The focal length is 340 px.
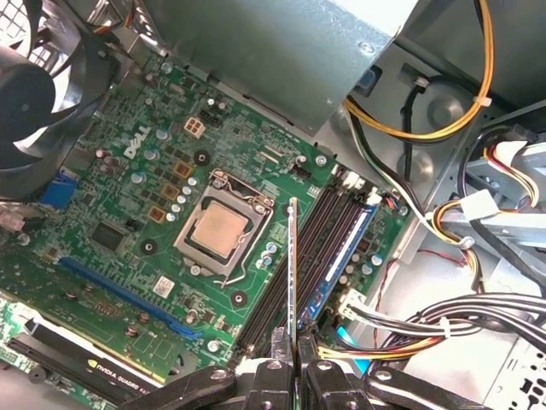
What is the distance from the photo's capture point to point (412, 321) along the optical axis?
0.698 feet

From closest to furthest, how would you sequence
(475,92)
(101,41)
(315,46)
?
1. (315,46)
2. (101,41)
3. (475,92)

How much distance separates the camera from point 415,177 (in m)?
0.271

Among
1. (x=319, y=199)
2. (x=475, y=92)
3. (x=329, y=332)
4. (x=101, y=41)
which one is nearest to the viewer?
(x=101, y=41)

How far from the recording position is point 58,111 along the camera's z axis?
180 millimetres

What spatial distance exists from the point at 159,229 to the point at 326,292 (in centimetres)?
12.7

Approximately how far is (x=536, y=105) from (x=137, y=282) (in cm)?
29.6

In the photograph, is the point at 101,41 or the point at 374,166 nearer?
the point at 101,41

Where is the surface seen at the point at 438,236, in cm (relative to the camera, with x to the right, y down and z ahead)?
(12.2, 1.9, 24.6)

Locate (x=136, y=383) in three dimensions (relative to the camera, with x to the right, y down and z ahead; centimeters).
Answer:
(-7.1, 9.0, 17.5)

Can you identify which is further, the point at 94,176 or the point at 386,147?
the point at 386,147

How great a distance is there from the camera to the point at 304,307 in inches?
9.48

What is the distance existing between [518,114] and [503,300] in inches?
5.04

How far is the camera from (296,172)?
0.245m

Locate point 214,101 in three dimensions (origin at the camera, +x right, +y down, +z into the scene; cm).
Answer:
(-4.2, -7.9, 24.7)

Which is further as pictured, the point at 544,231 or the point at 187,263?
the point at 187,263

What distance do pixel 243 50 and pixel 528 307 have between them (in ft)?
0.702

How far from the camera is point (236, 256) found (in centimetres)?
24.4

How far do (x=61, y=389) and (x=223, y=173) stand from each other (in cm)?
19.3

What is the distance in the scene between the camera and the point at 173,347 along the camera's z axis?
210 millimetres

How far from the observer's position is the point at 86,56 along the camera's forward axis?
0.175 meters

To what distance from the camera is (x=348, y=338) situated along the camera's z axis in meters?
0.222

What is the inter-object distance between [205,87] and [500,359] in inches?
12.81
